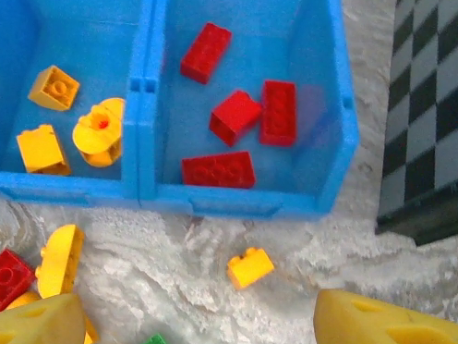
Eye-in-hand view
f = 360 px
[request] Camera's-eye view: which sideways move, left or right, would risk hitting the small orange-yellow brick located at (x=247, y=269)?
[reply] right
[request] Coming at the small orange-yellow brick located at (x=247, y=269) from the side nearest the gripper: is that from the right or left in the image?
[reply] left
